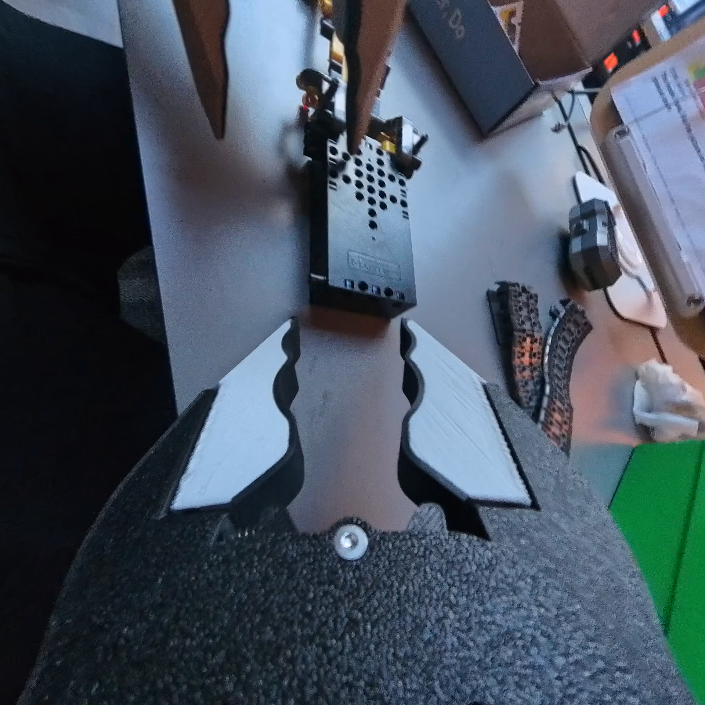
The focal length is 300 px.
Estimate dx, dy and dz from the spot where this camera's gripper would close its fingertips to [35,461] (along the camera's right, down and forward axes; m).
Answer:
(-0.167, 0.072, 0.004)

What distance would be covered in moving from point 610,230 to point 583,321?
0.126m

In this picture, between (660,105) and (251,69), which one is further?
(660,105)

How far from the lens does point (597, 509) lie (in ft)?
0.199

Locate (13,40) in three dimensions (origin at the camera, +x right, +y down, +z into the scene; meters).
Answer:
(-0.235, -0.216, 0.205)

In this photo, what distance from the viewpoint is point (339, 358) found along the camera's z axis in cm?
16.4

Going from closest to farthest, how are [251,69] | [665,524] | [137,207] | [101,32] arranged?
[251,69]
[665,524]
[137,207]
[101,32]

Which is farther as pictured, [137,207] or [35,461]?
[137,207]

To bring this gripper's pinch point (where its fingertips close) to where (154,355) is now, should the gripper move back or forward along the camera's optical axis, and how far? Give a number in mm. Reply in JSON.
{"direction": "forward", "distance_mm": 70}

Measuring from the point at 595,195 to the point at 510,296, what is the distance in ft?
1.187

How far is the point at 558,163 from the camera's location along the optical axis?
0.413 m

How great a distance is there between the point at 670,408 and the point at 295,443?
1.420 feet

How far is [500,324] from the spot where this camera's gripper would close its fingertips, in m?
0.150

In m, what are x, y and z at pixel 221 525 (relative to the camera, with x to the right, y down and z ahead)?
(-0.025, 0.034, 0.058)

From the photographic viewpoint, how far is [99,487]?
0.168m

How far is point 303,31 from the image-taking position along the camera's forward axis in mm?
219

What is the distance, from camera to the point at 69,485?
0.161 metres

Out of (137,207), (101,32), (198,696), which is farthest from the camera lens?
(101,32)

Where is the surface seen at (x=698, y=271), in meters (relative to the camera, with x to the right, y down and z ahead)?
(0.342, -0.080, 0.293)

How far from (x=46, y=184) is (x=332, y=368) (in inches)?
9.69

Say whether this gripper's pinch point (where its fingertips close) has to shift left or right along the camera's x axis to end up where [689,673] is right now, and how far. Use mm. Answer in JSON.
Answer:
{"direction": "right", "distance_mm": 159}

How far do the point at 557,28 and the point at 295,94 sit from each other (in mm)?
439

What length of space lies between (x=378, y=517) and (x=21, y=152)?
1.070ft

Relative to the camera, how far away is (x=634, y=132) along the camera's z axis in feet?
1.029

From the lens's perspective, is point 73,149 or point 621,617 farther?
point 73,149

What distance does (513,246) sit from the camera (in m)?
0.293

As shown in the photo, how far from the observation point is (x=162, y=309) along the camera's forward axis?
5.04 inches
